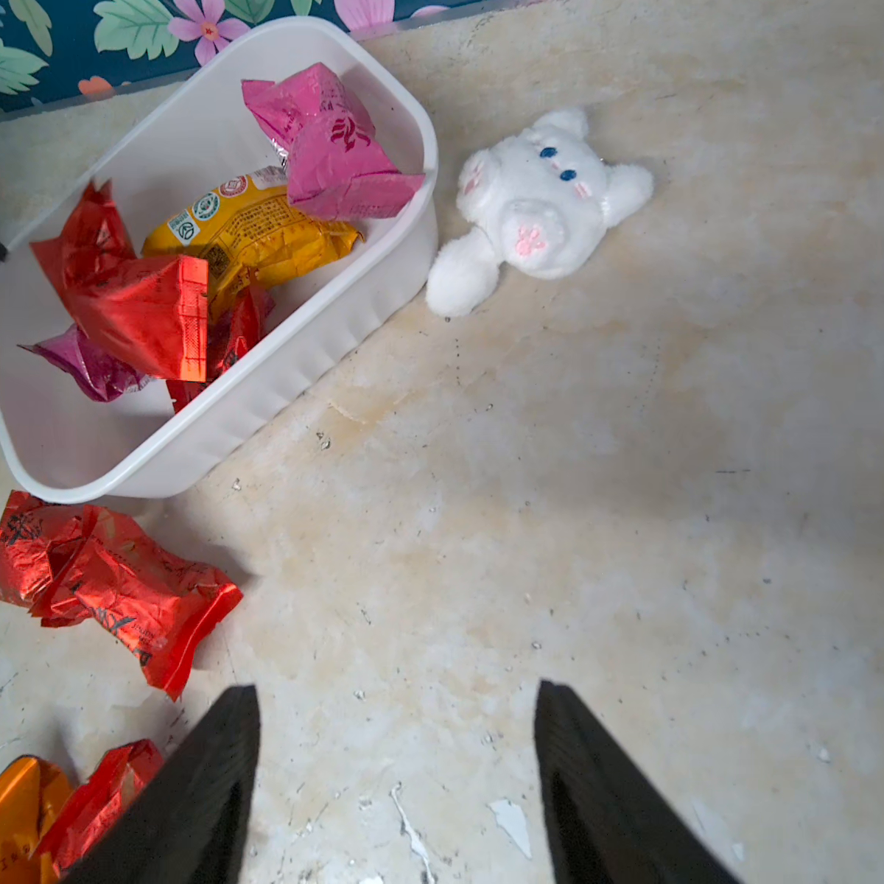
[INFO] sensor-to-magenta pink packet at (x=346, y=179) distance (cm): 20.5
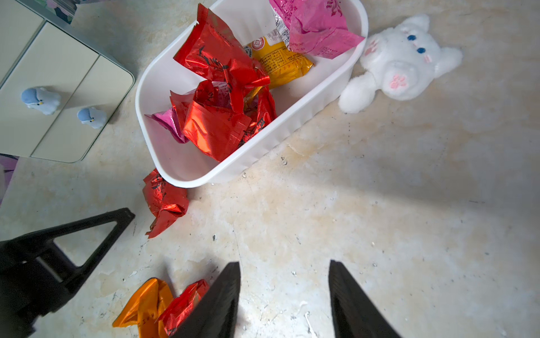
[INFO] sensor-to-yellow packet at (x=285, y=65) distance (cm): 20.5
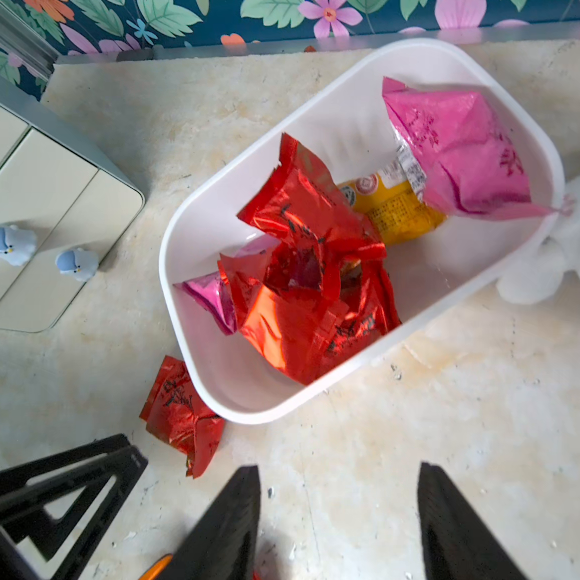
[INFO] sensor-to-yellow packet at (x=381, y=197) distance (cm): 21.6
